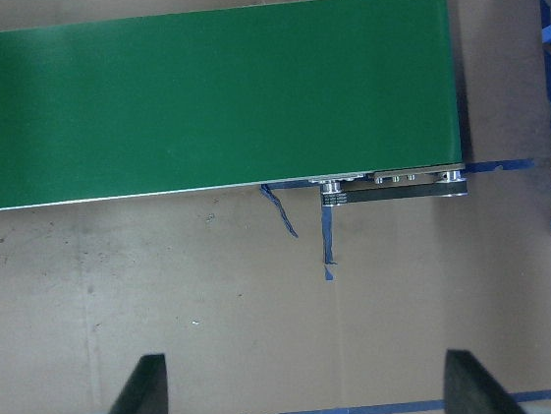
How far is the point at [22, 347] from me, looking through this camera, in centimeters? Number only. 46.6
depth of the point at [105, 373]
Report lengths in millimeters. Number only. 469
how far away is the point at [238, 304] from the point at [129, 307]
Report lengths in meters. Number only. 0.111
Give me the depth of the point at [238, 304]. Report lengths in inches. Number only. 18.4
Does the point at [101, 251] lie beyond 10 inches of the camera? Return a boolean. true
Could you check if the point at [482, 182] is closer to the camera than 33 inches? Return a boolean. true
